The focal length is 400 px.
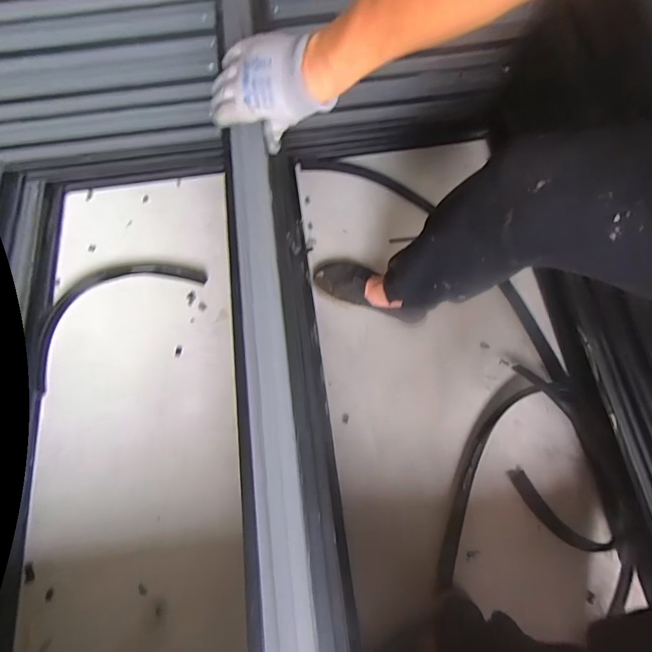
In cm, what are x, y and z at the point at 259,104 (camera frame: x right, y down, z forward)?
(-7.2, -23.9, 43.0)

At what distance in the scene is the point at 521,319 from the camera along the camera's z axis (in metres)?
0.840

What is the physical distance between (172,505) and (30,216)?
72.8 centimetres

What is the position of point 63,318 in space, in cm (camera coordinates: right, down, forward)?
(-58.2, -1.8, 88.5)

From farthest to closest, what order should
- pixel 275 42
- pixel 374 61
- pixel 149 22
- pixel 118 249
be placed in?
1. pixel 118 249
2. pixel 149 22
3. pixel 275 42
4. pixel 374 61

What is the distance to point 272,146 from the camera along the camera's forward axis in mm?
503

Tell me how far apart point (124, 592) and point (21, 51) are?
970 millimetres

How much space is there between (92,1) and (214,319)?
22.77 inches

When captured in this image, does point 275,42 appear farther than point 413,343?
No

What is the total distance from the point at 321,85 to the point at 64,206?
0.870 metres

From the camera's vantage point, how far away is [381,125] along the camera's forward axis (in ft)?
2.875

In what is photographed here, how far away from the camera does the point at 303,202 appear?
986 mm

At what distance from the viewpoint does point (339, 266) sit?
0.874m

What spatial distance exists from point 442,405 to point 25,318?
0.940m

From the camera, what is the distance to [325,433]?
2.565 ft

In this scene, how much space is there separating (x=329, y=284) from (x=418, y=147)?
48.0 centimetres

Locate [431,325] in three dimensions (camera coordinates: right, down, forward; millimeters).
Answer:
(236, -2, 891)

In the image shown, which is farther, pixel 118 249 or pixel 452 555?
pixel 118 249

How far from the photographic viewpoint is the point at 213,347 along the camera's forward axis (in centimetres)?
85.7

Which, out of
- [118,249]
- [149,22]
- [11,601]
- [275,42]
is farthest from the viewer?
[118,249]

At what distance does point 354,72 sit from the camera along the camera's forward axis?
1.227 feet

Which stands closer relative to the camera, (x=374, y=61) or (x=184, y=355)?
(x=374, y=61)

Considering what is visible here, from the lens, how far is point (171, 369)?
0.833m
